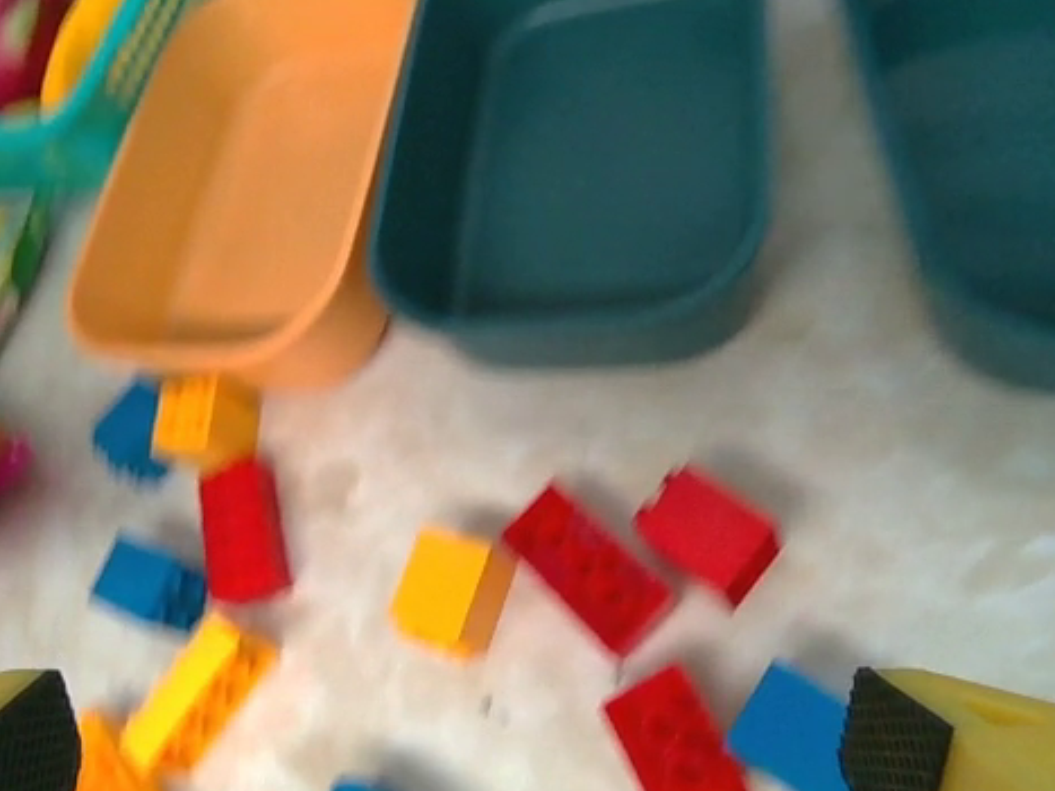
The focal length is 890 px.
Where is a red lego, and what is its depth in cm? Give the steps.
Position in the image: (604, 584)
Endpoints: (529, 508), (650, 630)
Span in pixels = sqrt((650 - 529)**2 + (630 - 508)**2) = 172 px
True span ~ 6.5 cm
Distance = focal length * true span / span in pixels = 890 * 6.5 / 172 = 33.6 cm
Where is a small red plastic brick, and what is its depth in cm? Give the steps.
Position in the image: (699, 525)
Endpoints: (657, 496), (762, 570)
Span in pixels = sqrt((762 - 657)**2 + (570 - 496)**2) = 128 px
True span ~ 4.4 cm
Distance = focal length * true span / span in pixels = 890 * 4.4 / 128 = 30.6 cm
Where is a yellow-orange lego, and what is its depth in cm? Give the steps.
Position in the image: (452, 588)
Endpoints: (431, 646), (474, 539)
Span in pixels = sqrt((474 - 431)**2 + (646 - 539)**2) = 115 px
True span ~ 4.3 cm
Distance = focal length * true span / span in pixels = 890 * 4.3 / 115 = 33.3 cm
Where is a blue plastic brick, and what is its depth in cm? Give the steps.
Position in the image: (785, 735)
Endpoints: (784, 783), (837, 698)
Span in pixels = sqrt((837 - 784)**2 + (783 - 698)**2) = 100 px
True span ~ 3.0 cm
Distance = focal length * true span / span in pixels = 890 * 3.0 / 100 = 26.7 cm
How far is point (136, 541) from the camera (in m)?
0.403
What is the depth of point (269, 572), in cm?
38.5
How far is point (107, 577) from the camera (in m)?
0.400
